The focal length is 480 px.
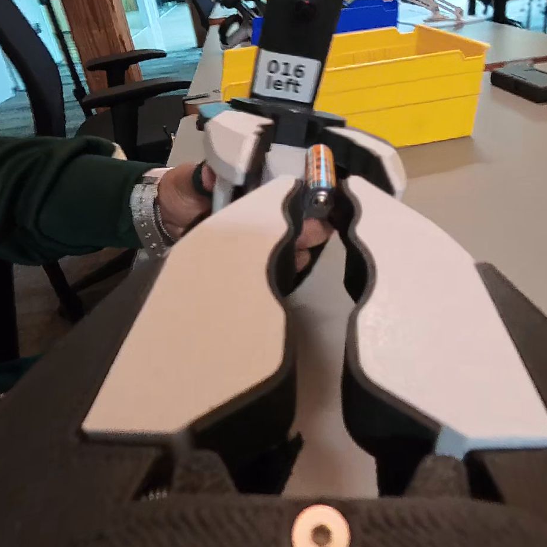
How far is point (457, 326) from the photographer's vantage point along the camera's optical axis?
81 millimetres

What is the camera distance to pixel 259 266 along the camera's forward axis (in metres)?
0.095

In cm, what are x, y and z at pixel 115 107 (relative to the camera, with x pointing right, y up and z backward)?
(-33.9, 37.4, -105.0)

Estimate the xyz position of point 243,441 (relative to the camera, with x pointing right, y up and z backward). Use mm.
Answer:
(-4, -24, -76)

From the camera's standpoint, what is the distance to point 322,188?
0.136 meters

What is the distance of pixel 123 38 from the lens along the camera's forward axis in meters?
1.768

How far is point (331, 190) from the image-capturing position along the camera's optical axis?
0.136 meters

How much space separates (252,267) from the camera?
0.095m

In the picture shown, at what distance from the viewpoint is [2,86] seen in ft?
15.021

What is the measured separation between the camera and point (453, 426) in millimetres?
67

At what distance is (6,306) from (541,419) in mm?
525

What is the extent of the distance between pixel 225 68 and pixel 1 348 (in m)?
0.418

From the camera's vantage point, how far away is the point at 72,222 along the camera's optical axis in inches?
14.89

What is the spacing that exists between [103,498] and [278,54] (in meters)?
0.274

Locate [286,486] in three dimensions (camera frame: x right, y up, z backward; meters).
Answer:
(0.009, -0.091, -0.226)
